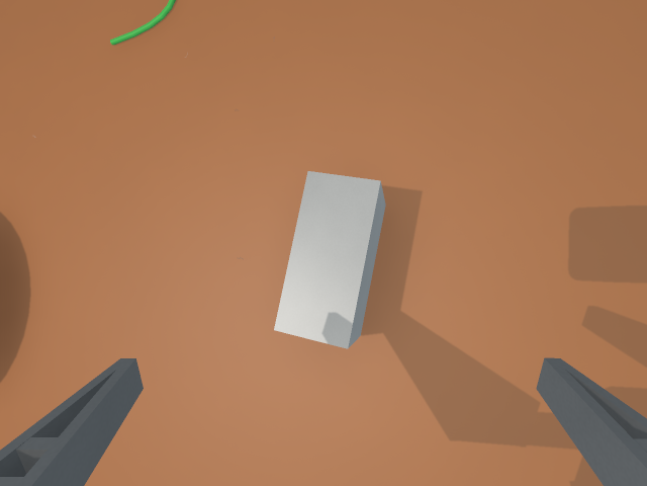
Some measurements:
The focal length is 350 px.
Question: How far is the spot at (65, 275) from where the picture was taken in inches? Reply in plain English.
Answer: The spot at (65, 275) lies at roughly 10.6 inches from the camera.

Question: Could you work out the distance between the spot at (398, 244) and the spot at (414, 301) in inches? Reply in plain English.
Answer: Measured point to point, the spot at (398, 244) and the spot at (414, 301) are 1.4 inches apart.

Question: Which one is closer to the lens, the block near (332, 259) or the spot at (53, 336), in this image? Reply in plain English.
Answer: Comparing the block near (332, 259) with the spot at (53, 336), the nearer to the camera is the block near (332, 259).

Question: Out of the spot at (154, 284) and the spot at (414, 301), which one is the farther away? Reply in plain English.
Answer: Of the pair the spot at (154, 284) and the spot at (414, 301), the one farther out is the spot at (154, 284).

Question: Determine whether the spot at (345, 466) is positioned at a distance of less than 10 inches from the camera. Answer yes or no.
Answer: yes

Question: What is the distance between the camera and the spot at (398, 244) in inches? Reply in plain English.
Answer: The distance between the lens and the spot at (398, 244) is 8.6 inches.

Question: How far is the spot at (7, 46) from where the picture was taken in inches? Reply in plain English.
Answer: The distance from the camera to the spot at (7, 46) is 12.4 inches.

